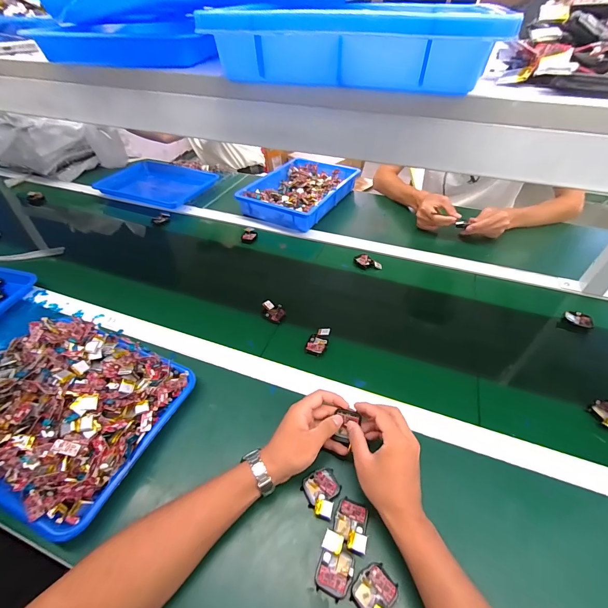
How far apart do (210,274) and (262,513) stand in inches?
53.57

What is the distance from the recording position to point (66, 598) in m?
0.288

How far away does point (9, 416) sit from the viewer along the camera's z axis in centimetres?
43.2

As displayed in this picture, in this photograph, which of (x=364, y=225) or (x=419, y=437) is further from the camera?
(x=364, y=225)

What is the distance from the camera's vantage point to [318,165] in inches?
41.55

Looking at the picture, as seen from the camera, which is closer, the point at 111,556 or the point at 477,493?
the point at 111,556

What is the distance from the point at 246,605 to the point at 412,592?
178 millimetres

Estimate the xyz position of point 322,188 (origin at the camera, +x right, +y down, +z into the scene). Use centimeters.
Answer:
(5.9, -36.4, 99.9)

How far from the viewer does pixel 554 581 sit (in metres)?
0.362

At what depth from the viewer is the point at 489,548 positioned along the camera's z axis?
1.246 ft

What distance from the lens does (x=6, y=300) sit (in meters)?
0.639

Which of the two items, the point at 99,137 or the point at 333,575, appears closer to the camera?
the point at 333,575

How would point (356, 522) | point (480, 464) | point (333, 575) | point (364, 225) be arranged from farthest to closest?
1. point (364, 225)
2. point (480, 464)
3. point (356, 522)
4. point (333, 575)

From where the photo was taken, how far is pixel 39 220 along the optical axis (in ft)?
4.051

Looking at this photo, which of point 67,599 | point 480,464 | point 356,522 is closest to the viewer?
point 67,599

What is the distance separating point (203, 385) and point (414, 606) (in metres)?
0.396

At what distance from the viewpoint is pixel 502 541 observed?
38.6cm

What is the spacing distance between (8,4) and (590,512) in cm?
101.2

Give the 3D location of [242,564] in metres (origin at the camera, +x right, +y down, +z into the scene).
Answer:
(-0.070, 0.299, 0.365)

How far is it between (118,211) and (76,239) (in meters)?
0.461

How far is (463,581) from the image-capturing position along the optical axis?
30.9 centimetres

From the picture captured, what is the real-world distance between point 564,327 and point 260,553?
67.3cm

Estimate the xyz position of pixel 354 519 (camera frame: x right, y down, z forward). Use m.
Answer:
(0.061, 0.263, 0.389)
